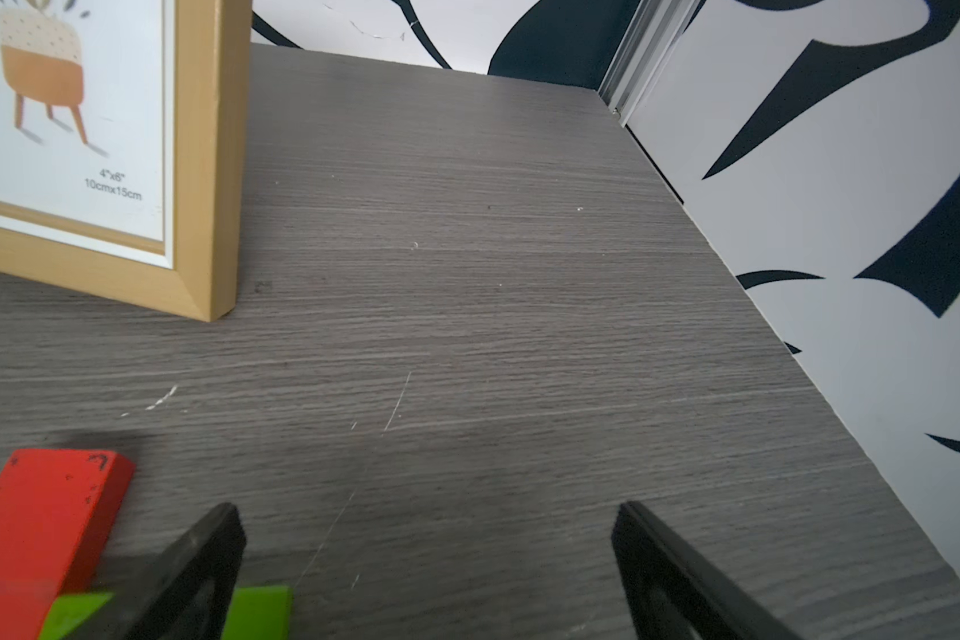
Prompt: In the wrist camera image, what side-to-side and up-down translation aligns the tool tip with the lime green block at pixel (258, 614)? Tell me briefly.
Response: 52mm left and 39mm down, roughly.

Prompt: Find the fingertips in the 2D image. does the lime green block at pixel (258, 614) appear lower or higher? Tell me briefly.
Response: In the 2D image, the lime green block at pixel (258, 614) appears lower than the fingertips.

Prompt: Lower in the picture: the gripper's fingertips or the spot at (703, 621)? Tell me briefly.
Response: The spot at (703, 621) is lower in the picture.

